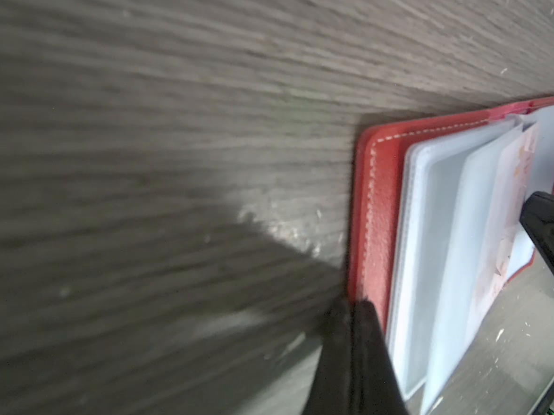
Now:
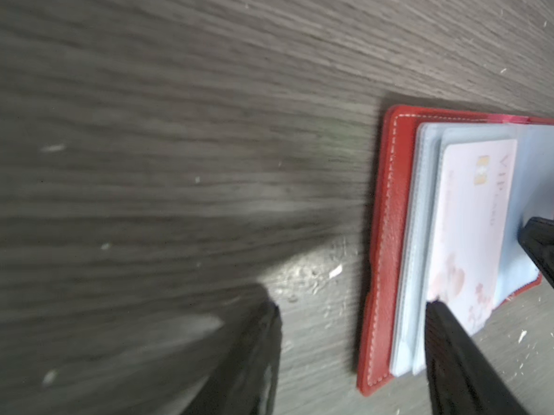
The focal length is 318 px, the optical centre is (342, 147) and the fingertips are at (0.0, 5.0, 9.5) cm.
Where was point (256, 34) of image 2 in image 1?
[148, 58]
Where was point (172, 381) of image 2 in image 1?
out of view
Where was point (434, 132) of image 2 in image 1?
[428, 156]
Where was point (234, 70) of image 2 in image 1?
[116, 118]
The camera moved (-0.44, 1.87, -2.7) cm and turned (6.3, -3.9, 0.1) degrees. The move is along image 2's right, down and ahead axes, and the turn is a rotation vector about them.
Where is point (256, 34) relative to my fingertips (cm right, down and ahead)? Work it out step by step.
In image 1: (148, 58)
Lens distortion: small
With the camera's turn undone = (148, 58) rotated by (-6.3, 3.9, -0.1) degrees = (181, 98)
Disparity in x = 181 - 256 = -75 px
Pixels from centre = 181 - 342 = -161 px
Depth = (focal length * move right - pixels from centre * move ahead) / disparity = (318 * (-0.44) - (-161) * (-2.7)) / (-75) = (-139.92 - 434.7) / (-75) = -574.62 / (-75) = 7.7 cm
Right of the camera = (x - centre x) * depth / focal length = (256 - 342) * 7.7 / 318 = -2.1 cm
Down from the camera = (y - centre y) * depth / focal length = (34 - 147) * 7.7 / 318 = -2.7 cm
Offset = (right, down, depth) - fingertips = (-2.1, -2.7, 7.7) - (0.0, 5.0, 9.5) = (-2.1, -7.7, -1.8) cm
Would closing now pinch that exact spot? no
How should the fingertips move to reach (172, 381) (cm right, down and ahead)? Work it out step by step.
In image 1: out of view, so can't triangulate
Depth ~ 8.0 cm
Right of the camera ~ -4.3 cm
Down from the camera ~ 5.5 cm
Offset = (right, down, depth) - fingertips = (-4.3, 5.5, 8.0) - (0.0, 5.0, 9.5) = (-4.3, 0.5, -1.5) cm
Would closing now pinch that exact spot? maybe
